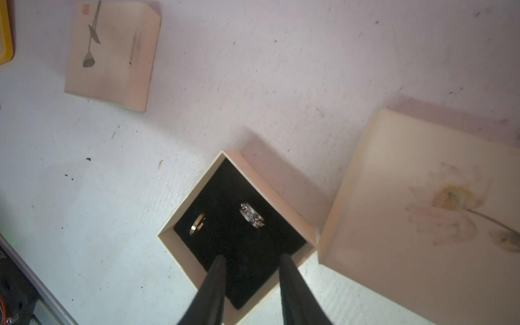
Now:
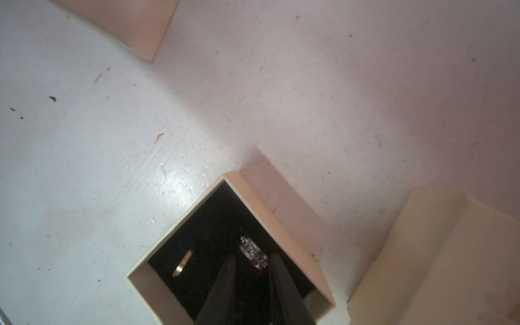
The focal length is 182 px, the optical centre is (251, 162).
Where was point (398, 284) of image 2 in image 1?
[348, 219]
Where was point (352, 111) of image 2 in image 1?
[293, 96]
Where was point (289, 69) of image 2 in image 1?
[238, 82]
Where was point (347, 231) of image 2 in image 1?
[316, 194]
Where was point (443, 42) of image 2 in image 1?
[348, 18]
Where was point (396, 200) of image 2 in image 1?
[349, 155]
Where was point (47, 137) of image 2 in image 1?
[89, 187]
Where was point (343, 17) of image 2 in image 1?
[267, 30]
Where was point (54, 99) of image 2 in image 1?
[89, 159]
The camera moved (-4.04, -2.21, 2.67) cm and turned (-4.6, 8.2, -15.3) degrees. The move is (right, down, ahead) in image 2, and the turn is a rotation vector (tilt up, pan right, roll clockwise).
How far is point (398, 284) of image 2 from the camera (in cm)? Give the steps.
Match in image 1: (348, 219)
Lens distortion: small, but non-square pixels can throw off triangulation
Depth ≈ 9.0 cm
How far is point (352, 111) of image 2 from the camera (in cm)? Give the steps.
Match in image 1: (293, 96)
Lens distortion: small
With the camera's turn undone = (293, 96) rotated by (4.6, -8.2, 15.3) degrees = (285, 92)
Shift in x = 285 − 352 = -67 px
Pixels from centre = 285 − 251 = 34 px
Depth = (focal length × move right − pixels from centre × move ahead) / shift = (182 × (-4.04) − 34 × 2.67) / (-67) = (-735.28 − 90.78) / (-67) = -826.06 / (-67) = 12.3 cm
